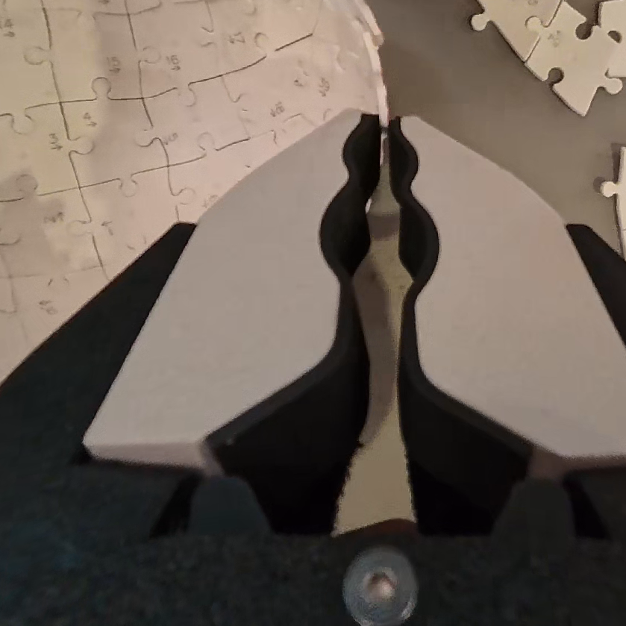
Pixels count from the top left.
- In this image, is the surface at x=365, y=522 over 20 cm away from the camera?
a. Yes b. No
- a
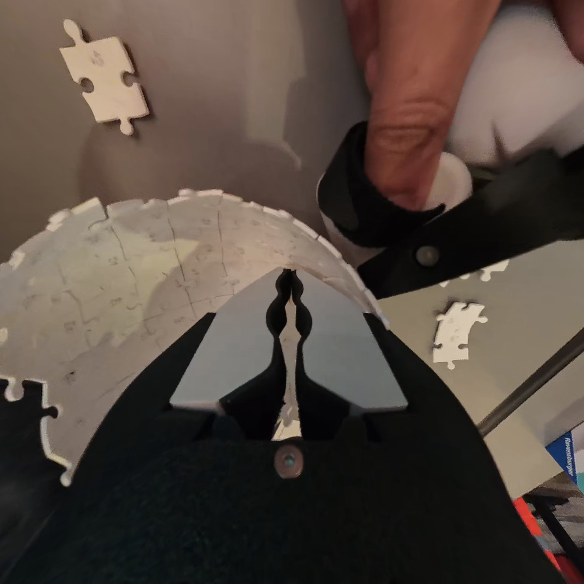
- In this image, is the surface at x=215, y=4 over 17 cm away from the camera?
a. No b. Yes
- a
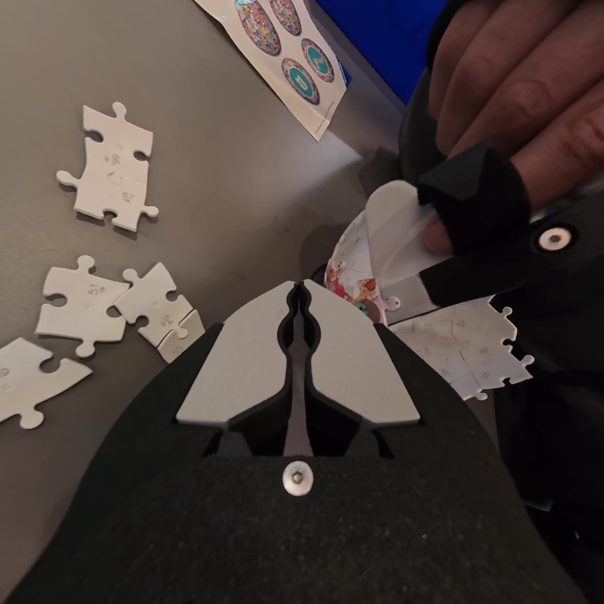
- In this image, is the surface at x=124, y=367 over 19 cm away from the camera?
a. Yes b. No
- b
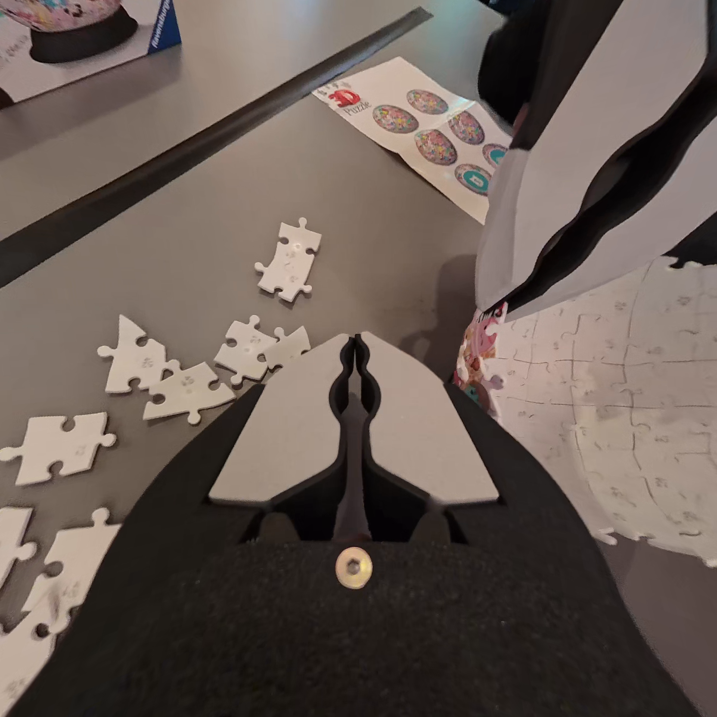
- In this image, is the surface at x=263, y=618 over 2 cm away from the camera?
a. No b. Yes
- b
